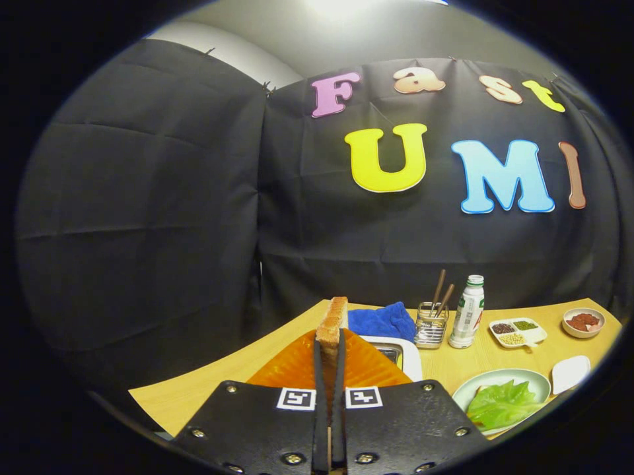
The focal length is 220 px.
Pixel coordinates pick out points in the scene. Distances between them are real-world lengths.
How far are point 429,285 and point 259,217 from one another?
85.2cm

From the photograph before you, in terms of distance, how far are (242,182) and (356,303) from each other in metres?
0.792

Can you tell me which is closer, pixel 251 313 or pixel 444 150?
pixel 444 150

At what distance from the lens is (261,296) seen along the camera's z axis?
42.12 inches

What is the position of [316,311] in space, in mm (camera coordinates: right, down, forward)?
(-4, 311, 757)

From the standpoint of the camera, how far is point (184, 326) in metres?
0.662

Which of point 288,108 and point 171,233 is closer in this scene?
point 171,233

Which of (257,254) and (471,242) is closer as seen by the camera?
(471,242)

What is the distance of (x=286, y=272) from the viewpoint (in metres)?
0.993

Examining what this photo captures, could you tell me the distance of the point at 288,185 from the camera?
3.166 ft

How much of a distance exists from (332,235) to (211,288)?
563 mm

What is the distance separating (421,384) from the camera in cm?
6.0

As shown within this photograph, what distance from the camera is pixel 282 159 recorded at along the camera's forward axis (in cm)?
98.0

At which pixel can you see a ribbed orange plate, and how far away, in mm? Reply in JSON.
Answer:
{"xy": [299, 366], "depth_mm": 91}

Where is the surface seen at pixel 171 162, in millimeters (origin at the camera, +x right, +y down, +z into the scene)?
(-539, -319, 616)

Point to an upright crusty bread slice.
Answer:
(332, 323)

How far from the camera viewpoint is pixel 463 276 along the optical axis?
0.603m

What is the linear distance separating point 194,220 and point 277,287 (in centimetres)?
53.5

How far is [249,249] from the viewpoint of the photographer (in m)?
1.003
